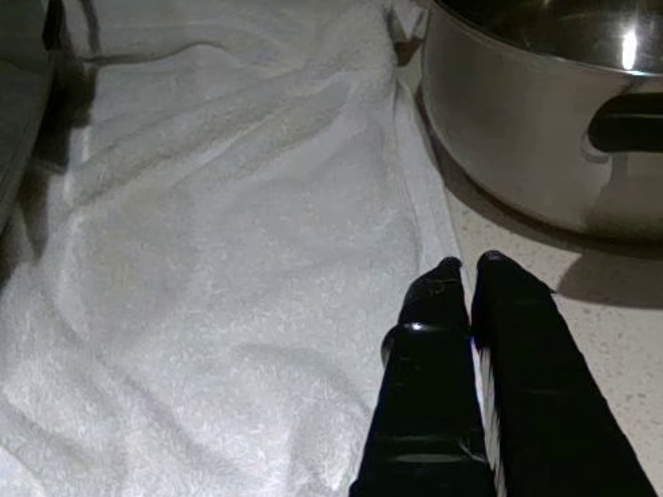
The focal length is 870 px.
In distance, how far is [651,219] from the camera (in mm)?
408

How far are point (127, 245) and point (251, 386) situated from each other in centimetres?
12.5

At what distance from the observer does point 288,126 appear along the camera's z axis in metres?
0.546

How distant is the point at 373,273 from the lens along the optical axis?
0.435 metres

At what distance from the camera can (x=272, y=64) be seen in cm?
58.8

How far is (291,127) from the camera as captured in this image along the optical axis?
1.784 feet

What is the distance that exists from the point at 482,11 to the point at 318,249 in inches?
7.59

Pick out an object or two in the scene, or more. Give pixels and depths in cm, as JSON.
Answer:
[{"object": "steel pan", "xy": [654, 38], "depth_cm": 54.3}]

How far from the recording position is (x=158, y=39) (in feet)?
2.012

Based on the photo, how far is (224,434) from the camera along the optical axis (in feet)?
1.198

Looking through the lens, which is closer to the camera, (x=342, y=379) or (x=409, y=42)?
(x=342, y=379)

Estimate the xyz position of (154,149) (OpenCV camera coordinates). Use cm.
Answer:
(-10.2, -5.7, 52.6)

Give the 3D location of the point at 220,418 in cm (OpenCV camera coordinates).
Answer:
(-4.7, 7.3, 37.2)

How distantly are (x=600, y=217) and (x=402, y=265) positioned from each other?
0.101m

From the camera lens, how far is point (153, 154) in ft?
1.719

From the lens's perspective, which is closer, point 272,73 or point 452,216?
point 452,216

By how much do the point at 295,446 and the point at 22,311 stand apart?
0.155 metres
